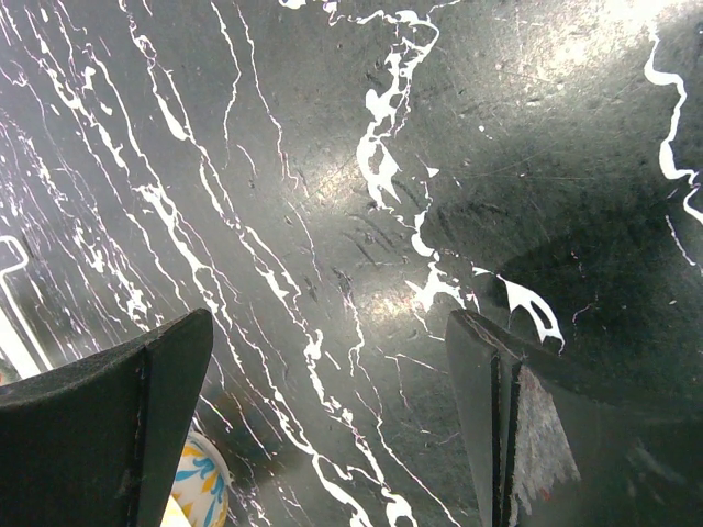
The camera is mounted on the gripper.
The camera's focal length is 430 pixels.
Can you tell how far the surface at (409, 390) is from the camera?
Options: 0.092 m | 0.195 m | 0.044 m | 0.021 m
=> 0.195 m
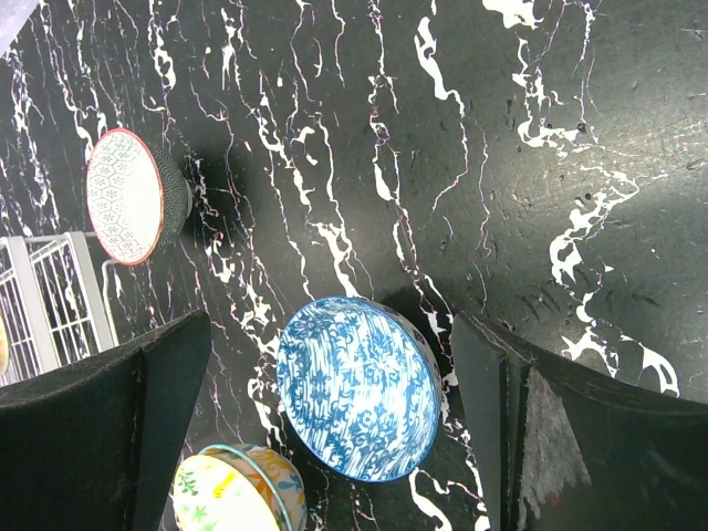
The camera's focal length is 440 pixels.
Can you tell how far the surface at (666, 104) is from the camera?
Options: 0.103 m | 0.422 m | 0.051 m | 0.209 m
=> 0.209 m
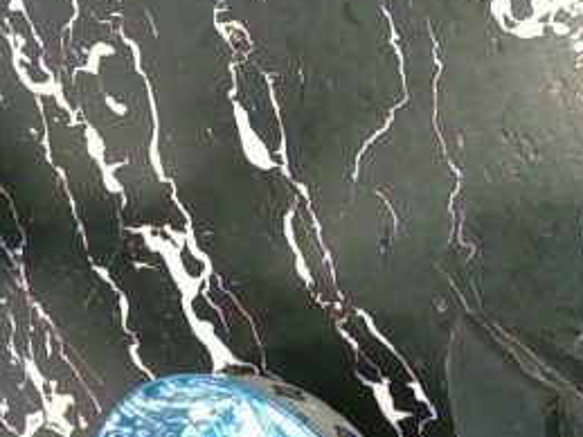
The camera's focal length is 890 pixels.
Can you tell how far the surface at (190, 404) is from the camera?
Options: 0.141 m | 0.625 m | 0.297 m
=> 0.297 m
